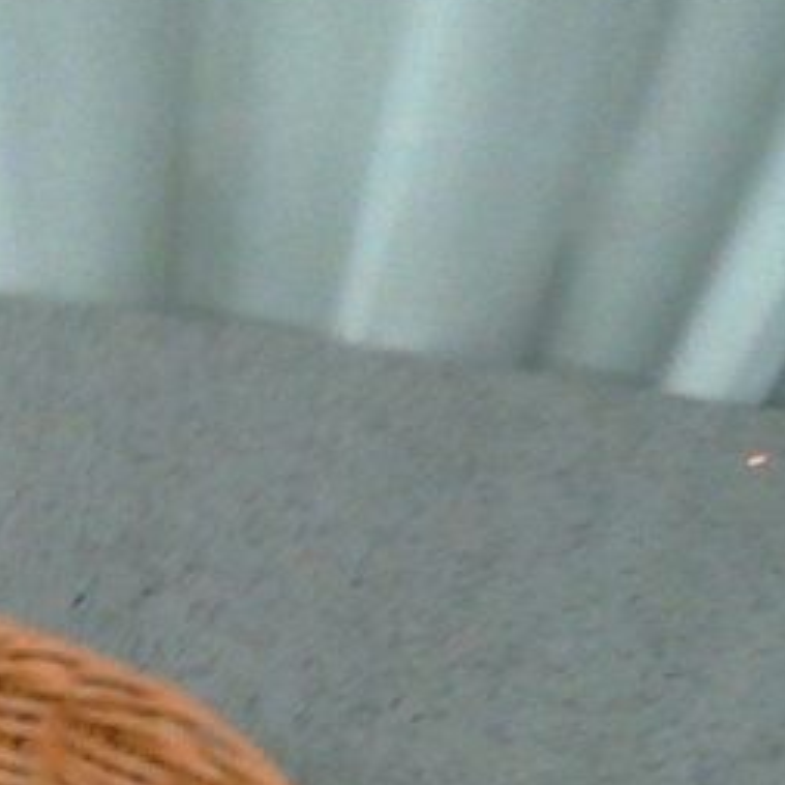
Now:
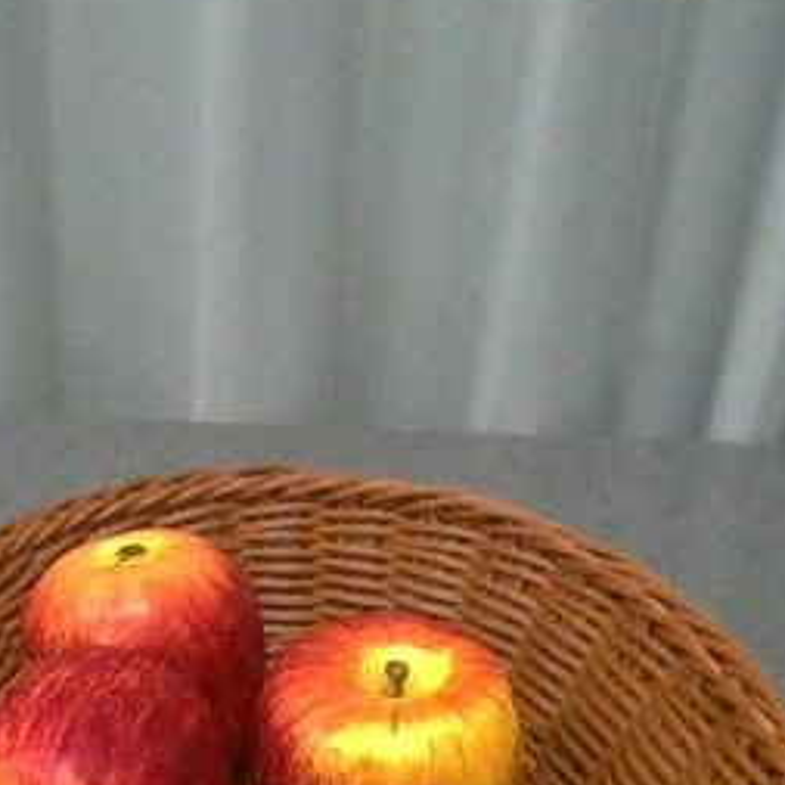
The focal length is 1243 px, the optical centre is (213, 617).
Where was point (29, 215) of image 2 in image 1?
out of view
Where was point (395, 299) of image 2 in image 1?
[247, 138]
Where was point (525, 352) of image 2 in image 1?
[421, 249]
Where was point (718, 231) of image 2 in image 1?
[736, 94]
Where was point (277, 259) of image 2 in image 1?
[59, 74]
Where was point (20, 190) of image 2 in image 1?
out of view
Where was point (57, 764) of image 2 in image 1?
out of view
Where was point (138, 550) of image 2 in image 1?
out of view
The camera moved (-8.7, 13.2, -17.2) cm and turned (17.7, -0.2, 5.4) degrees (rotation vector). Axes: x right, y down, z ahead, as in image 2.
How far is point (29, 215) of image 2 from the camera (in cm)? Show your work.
Match in image 1: out of view, so can't triangulate
Estimated depth ≈ 60.6 cm
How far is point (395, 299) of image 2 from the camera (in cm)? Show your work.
Match in image 1: (247, 138)
Lens distortion: small
Corrected for the turn = (247, 138) rotated by (-17.7, 0.2, -5.4) degrees = (224, 542)
Disparity in y = 542 - 299 = 243 px
Pixels from centre = 542 - 617 = -75 px
Depth = (focal length · move down - pixels from centre · move ahead) / disparity = (1243 · 13.2 - (-75) · (-17.2)) / 243 = (16407.6 - 1290) / 243 = 15117.6 / 243 = 62.2 cm
